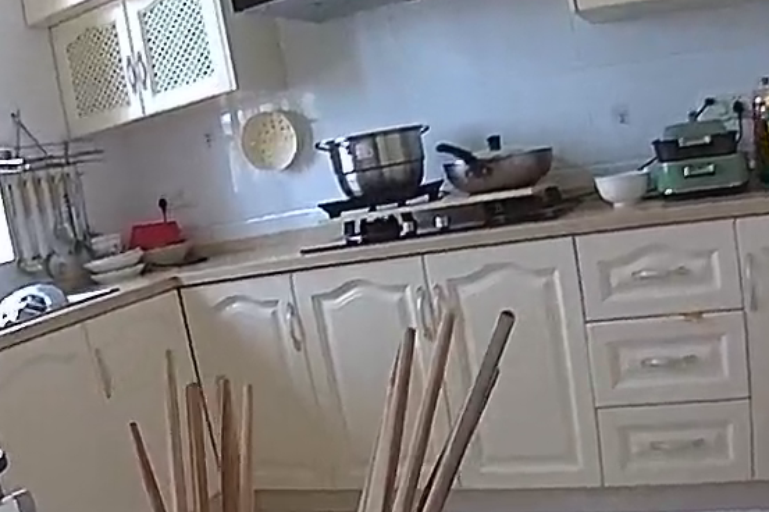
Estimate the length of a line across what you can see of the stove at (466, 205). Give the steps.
Physical size ≈ 65.8 cm
Opposite edges: (338, 224), (561, 192)
Apparent size = √((561 − 338)² + (224 − 192)²) = 225 px
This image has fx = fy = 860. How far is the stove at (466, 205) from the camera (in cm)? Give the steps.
Distance = focal length × physical size / apparent size = 860 × 65.8 / 225 = 251.5 cm
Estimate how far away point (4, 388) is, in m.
2.002
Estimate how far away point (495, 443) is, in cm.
231.9
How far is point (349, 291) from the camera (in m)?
2.392
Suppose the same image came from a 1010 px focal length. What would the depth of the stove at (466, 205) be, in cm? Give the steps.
Distance = focal length × physical size / apparent size = 1010 × 65.8 / 225 = 295.4 cm
